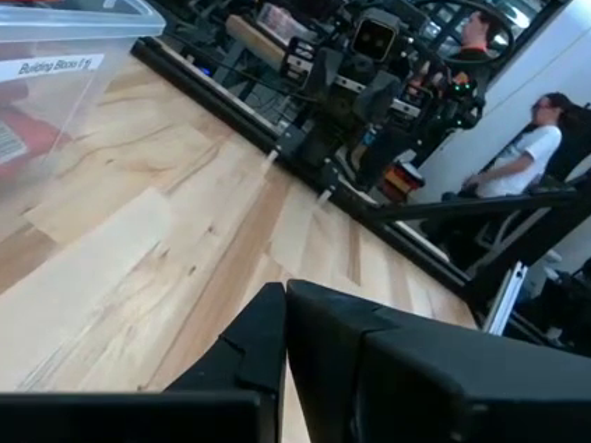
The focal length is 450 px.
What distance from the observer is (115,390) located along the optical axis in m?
0.24

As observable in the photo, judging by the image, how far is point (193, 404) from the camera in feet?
0.11

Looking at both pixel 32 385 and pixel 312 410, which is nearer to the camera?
pixel 312 410

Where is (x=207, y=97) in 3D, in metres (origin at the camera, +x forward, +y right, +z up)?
(0.708, -0.141, 0.197)

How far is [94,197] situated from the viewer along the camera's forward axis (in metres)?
0.36

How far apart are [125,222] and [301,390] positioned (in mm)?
308

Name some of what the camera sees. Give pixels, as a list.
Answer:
- seated person [517, 150]

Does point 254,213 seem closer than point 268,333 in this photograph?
No

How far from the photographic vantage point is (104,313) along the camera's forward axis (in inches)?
10.97

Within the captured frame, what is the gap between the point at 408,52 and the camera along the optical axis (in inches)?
22.15

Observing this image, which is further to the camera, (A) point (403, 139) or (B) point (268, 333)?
(A) point (403, 139)

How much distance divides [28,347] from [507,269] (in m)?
0.79

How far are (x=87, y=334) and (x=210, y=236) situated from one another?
7.43 inches

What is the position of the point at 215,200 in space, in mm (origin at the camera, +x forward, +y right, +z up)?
(503, -91, 24)

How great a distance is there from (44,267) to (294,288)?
23.6cm

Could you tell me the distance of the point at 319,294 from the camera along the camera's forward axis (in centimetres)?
9.3

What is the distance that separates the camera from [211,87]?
733mm

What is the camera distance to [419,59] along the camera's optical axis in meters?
0.57
